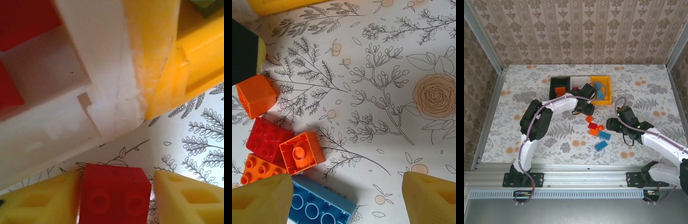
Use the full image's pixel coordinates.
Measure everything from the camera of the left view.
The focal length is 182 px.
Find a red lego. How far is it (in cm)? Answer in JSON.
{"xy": [114, 186], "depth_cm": 7.9}
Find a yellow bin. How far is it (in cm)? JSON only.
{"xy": [206, 46], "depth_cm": 5.1}
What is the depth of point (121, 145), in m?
0.099
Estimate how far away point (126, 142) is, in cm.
9.9
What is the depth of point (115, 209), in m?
0.079
